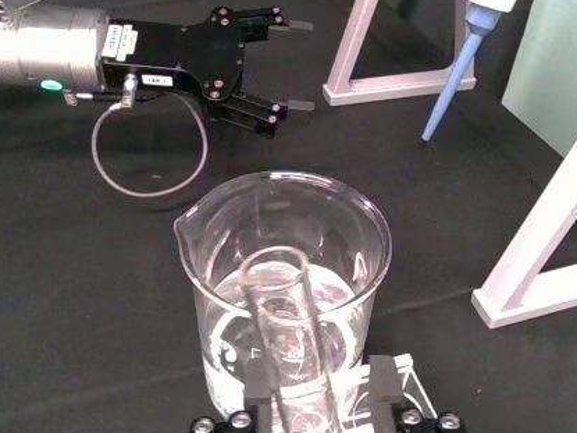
> What's the range from the camera to pixel column 504, row 70?
940 mm.
> So is pixel column 502, row 22 further from the camera than 300 mm, would you say? Answer yes or no.
Yes.
> how far behind pixel column 508, row 313, depth-wise, is pixel column 435, row 187?
117 mm.
> pixel column 440, row 187 vs pixel column 516, row 389, which is further away
Pixel column 440, row 187.
